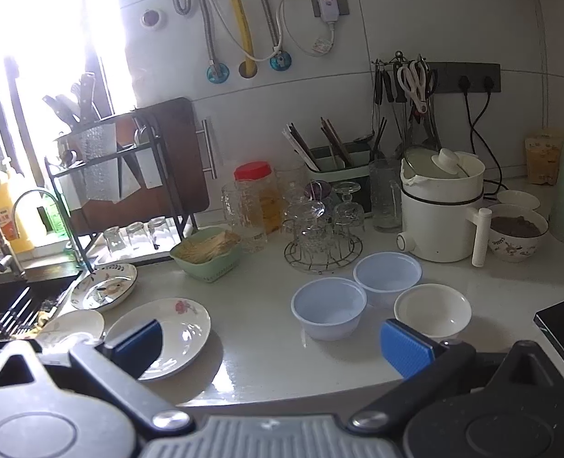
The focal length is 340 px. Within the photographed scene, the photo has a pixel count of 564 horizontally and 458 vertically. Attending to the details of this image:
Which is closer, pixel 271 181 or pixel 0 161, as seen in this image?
pixel 271 181

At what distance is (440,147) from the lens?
79.9 cm

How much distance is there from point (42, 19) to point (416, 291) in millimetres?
1221

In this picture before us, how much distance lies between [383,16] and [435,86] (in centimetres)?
22.4

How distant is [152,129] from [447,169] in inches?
24.04

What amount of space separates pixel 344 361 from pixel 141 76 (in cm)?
79.5

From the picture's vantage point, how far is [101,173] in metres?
0.70

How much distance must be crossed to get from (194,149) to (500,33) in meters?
0.94

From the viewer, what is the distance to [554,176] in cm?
81.3

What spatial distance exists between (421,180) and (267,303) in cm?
35.2

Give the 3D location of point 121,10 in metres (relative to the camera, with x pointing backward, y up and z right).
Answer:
(-0.658, 0.562, -0.402)

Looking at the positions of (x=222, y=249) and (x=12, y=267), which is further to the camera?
(x=12, y=267)

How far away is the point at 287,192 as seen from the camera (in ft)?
2.56

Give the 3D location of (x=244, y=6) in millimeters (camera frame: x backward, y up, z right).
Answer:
(-677, 531, -85)

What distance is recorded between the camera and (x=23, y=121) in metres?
0.87

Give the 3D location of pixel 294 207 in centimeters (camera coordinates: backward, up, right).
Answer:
(-71.4, 4.6, 2.7)

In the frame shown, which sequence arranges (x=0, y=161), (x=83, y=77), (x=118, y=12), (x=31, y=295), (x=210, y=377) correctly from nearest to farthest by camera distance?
(x=210, y=377)
(x=83, y=77)
(x=118, y=12)
(x=31, y=295)
(x=0, y=161)

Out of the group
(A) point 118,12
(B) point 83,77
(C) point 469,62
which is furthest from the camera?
(C) point 469,62

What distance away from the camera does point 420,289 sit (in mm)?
495

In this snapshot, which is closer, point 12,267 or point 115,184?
point 115,184

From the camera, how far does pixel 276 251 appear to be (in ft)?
2.51

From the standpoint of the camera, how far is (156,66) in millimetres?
745

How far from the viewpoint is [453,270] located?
585 millimetres
